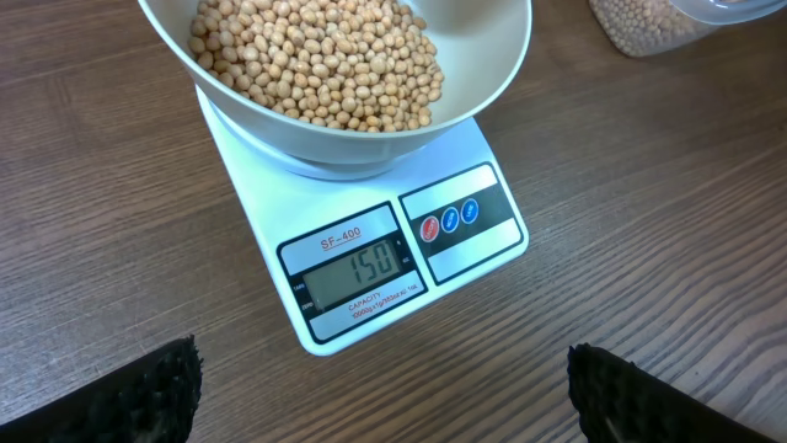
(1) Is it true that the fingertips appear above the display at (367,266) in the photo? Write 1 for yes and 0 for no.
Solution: 0.
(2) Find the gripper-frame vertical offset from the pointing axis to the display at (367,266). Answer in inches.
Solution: Move 1.8 inches down.
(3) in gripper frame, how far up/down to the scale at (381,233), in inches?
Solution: It's 1.2 inches down in the gripper's frame.
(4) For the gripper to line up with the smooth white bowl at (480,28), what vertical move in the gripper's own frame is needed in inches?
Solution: It's 2.8 inches up.
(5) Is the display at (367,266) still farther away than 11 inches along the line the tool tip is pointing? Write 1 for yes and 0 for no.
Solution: 0
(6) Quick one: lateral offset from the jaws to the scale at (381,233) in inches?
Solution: It's 0.3 inches to the left.
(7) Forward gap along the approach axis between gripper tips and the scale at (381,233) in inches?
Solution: That'd be 5.0 inches.
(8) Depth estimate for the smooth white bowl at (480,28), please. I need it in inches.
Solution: The depth is 8.3 inches.
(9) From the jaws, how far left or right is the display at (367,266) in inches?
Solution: Estimate: 0.6 inches to the left.
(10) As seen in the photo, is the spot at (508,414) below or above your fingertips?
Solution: In the photo, the spot at (508,414) is below the fingertips.
